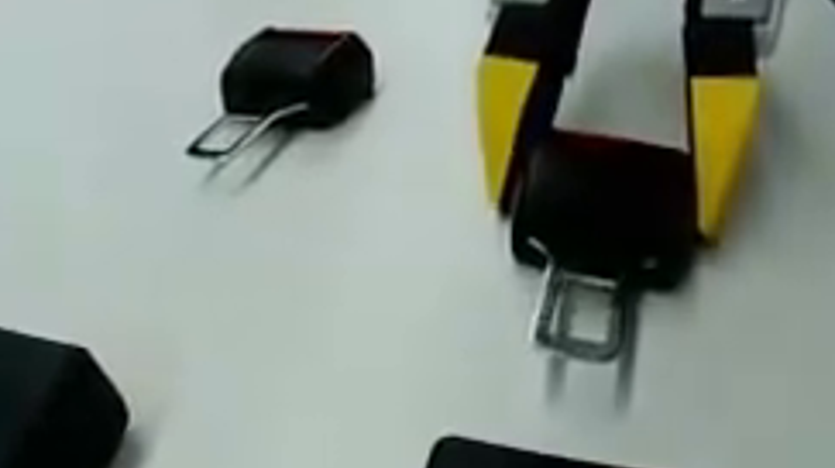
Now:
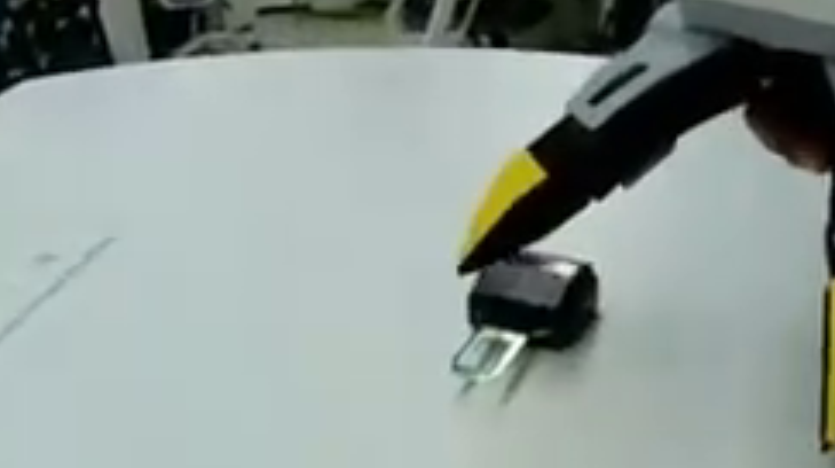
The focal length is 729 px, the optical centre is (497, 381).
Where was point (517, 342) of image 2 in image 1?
[268, 119]
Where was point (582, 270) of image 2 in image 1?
[348, 40]
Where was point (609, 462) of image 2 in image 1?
[365, 234]
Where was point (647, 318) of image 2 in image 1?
[437, 94]
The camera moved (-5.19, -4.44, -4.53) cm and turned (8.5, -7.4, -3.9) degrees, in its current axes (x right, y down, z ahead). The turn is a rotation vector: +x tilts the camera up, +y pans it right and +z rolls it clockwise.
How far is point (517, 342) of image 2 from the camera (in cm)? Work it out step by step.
Same point in image 1: (268, 119)
Lens distortion: too large to triangulate
Estimated depth ≈ 31.7 cm
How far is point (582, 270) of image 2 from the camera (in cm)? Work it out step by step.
Same point in image 1: (348, 40)
Lens distortion: too large to triangulate
Estimated depth ≈ 32.3 cm
